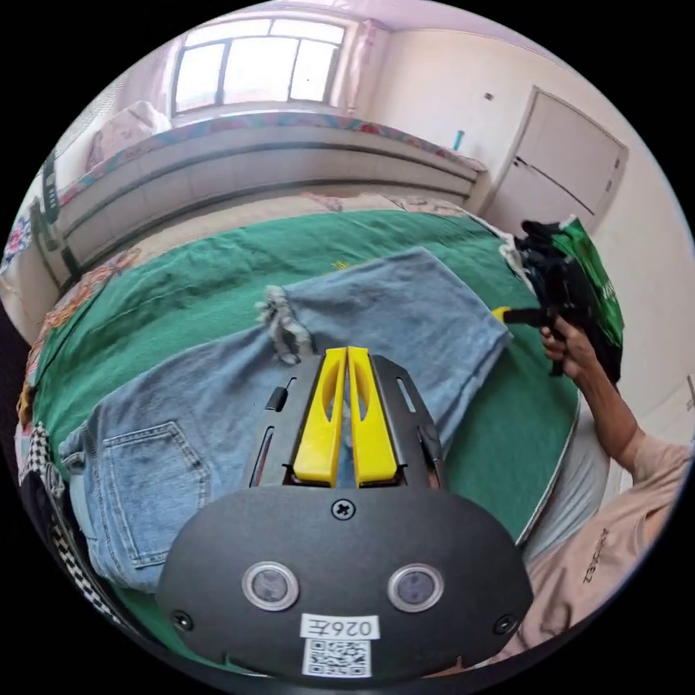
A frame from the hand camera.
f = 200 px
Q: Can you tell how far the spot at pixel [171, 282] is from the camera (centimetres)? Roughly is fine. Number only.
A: 28
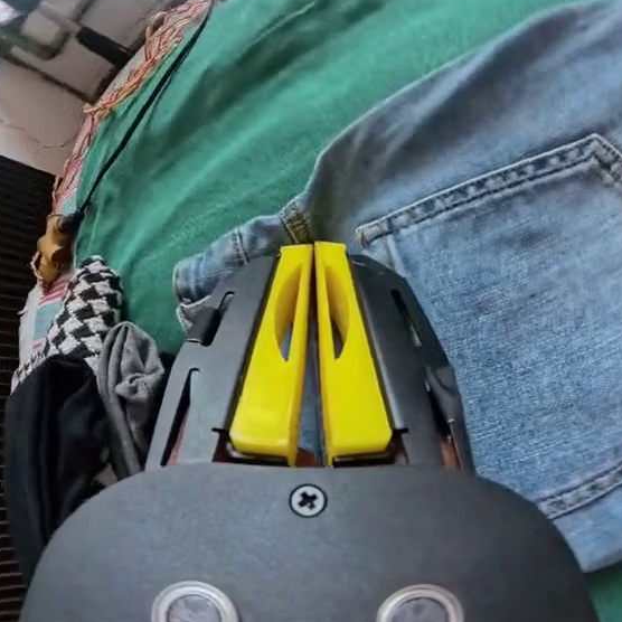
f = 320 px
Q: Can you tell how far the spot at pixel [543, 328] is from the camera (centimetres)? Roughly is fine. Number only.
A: 11
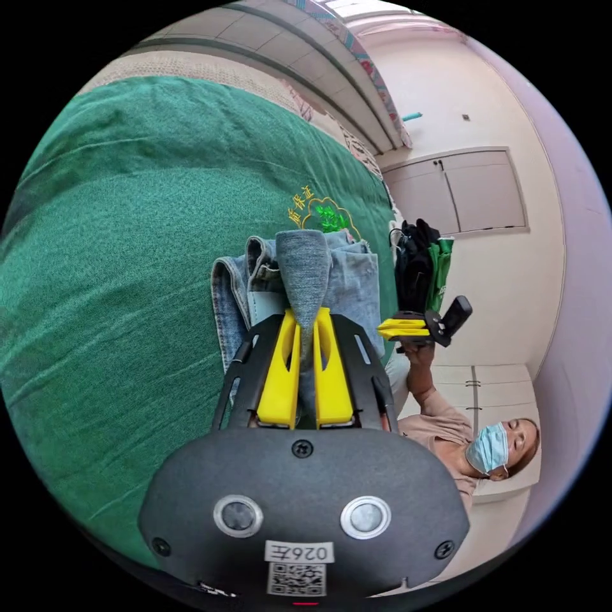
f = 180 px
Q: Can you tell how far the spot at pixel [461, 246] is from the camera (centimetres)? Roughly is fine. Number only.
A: 172
